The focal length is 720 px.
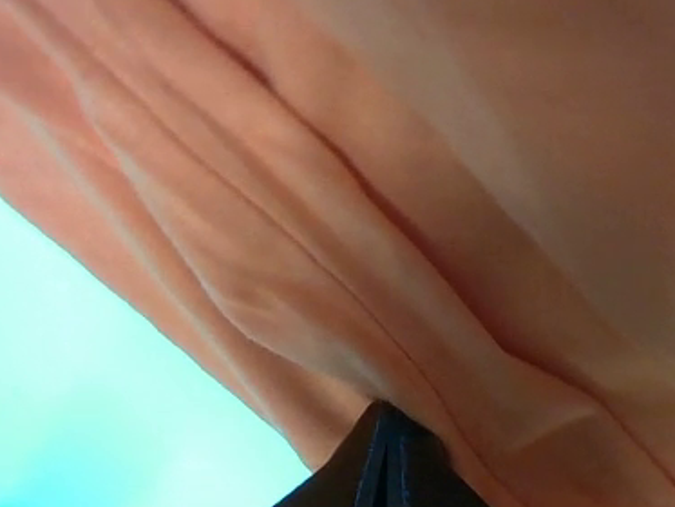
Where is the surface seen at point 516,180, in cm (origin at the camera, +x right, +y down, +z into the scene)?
(2.7, -1.1, 10.7)

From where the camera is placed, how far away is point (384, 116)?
0.394ft

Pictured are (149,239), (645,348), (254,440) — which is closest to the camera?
(645,348)

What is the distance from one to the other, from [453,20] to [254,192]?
5.2 centimetres

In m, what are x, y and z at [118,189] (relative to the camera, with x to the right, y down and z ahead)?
(-0.045, -0.013, 0.157)

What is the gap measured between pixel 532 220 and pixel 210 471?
5.61 inches

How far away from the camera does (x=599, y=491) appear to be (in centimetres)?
12.4

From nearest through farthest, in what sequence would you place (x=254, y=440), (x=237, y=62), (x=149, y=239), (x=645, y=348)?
(x=645, y=348) < (x=237, y=62) < (x=149, y=239) < (x=254, y=440)

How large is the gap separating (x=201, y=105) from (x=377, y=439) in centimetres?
6.8

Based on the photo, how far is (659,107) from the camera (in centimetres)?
9.2

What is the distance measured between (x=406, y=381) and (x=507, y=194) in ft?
0.139

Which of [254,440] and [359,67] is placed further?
[254,440]

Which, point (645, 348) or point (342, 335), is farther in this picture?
point (342, 335)

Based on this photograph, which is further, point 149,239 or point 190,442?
point 190,442

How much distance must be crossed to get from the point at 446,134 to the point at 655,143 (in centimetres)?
3.2

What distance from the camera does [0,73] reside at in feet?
0.521

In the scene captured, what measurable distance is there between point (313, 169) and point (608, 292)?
5.5 cm

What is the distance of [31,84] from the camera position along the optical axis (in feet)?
0.518

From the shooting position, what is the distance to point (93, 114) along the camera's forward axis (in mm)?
148

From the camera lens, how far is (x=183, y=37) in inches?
5.27

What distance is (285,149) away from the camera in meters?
0.130

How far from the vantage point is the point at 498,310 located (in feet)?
0.400

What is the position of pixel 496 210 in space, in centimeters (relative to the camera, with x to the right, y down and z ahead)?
(2.7, -0.7, 11.8)
